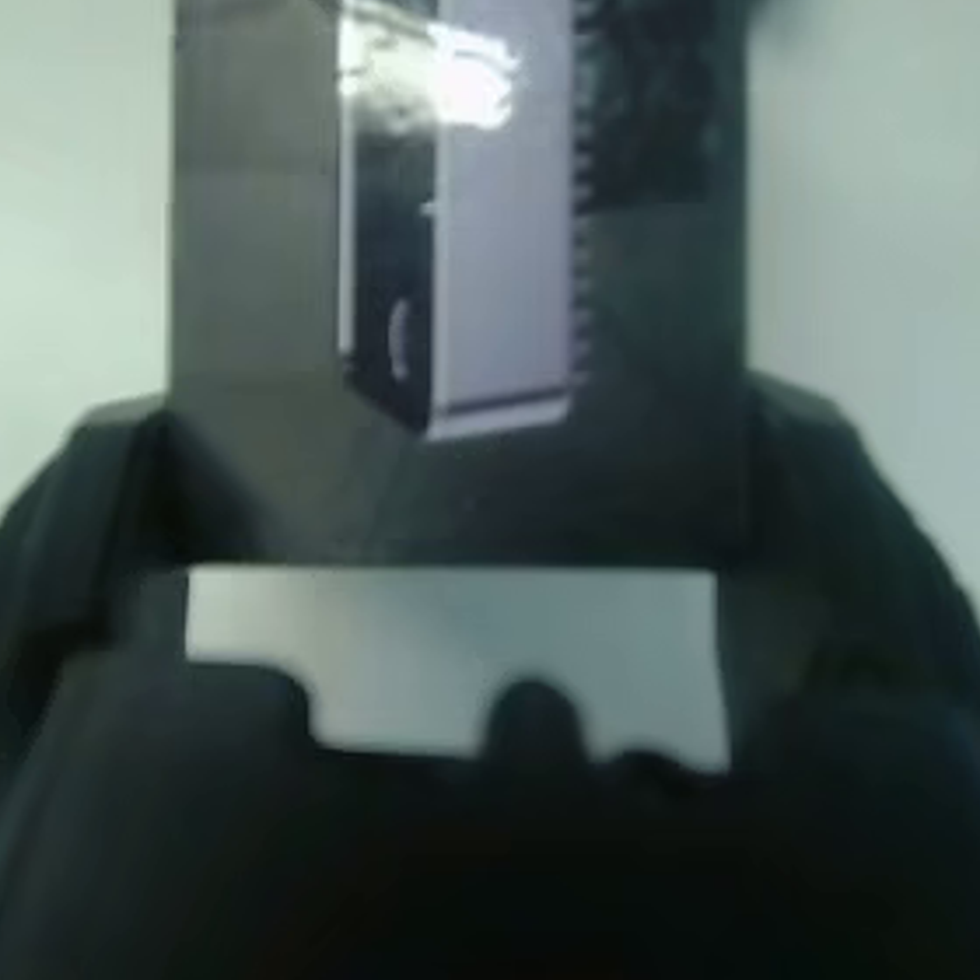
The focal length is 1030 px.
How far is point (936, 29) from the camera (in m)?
0.183
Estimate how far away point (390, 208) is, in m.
0.096
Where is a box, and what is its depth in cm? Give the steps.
Position in the image: (460, 222)
Edges: (180, 104), (743, 104)
Size in the image = 743 - 180 = 563 px
True size ≈ 5.3 cm
Depth = focal length * true size / size in the image = 1030 * 5.3 / 563 = 9.7 cm
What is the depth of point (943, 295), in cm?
17.5
